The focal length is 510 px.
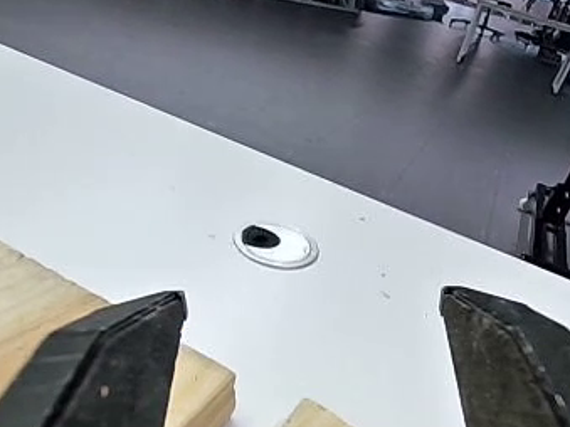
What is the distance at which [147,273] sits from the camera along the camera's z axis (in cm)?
29.8

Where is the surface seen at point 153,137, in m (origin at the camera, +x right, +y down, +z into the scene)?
(-0.117, -0.067, 0.471)

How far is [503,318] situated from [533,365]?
0.042ft

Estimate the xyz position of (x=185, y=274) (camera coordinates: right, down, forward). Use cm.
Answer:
(-5.9, 3.7, 30.4)

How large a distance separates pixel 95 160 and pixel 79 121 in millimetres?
74

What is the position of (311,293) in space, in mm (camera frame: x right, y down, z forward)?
(17, 50, 313)

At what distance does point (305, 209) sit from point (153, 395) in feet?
1.089

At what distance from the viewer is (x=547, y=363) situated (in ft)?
0.215

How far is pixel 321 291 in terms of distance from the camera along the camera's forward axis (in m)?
0.317

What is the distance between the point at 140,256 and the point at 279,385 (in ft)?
0.408

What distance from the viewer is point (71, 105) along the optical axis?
493mm

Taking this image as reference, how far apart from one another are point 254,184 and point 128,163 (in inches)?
3.98

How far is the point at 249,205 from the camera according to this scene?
15.56 inches

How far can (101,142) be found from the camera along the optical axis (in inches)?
17.21

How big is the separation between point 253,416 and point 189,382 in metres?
0.042

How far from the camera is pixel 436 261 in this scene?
382 millimetres

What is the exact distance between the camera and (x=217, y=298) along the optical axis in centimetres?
29.1

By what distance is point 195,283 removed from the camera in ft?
0.983
